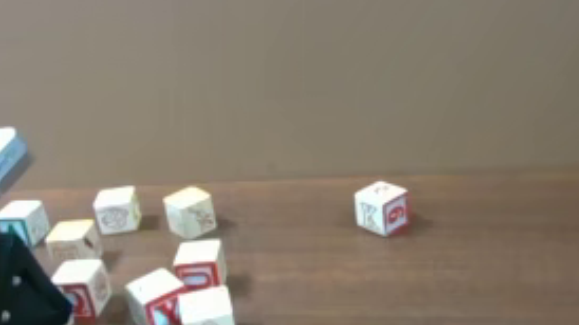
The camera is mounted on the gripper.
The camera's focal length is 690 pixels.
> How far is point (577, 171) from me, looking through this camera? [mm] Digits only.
590
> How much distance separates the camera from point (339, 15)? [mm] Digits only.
589
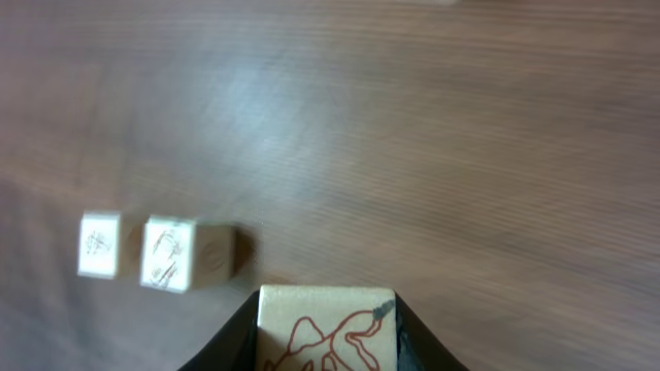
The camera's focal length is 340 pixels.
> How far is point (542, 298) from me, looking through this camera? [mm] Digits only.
124
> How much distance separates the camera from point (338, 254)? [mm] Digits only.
153
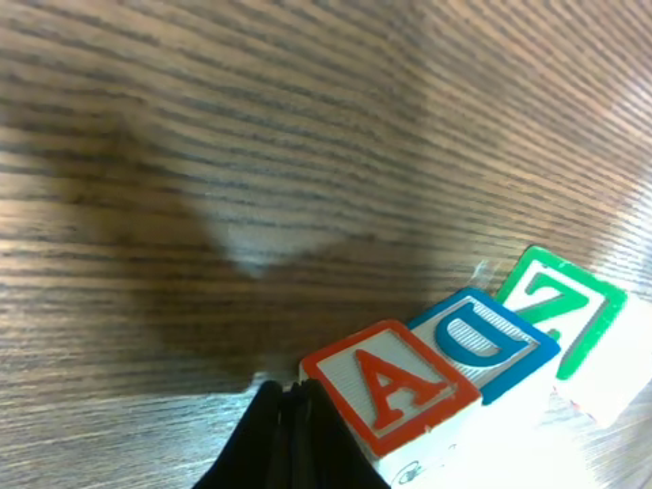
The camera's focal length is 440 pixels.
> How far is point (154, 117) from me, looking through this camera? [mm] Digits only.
61
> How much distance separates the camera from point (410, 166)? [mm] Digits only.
95
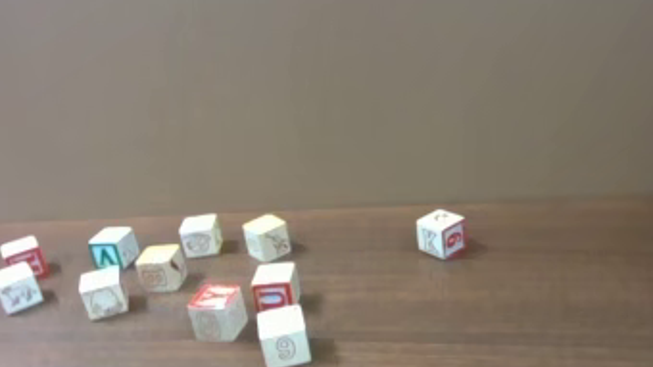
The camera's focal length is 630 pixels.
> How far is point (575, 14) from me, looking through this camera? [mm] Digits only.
537
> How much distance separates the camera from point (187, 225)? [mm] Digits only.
594
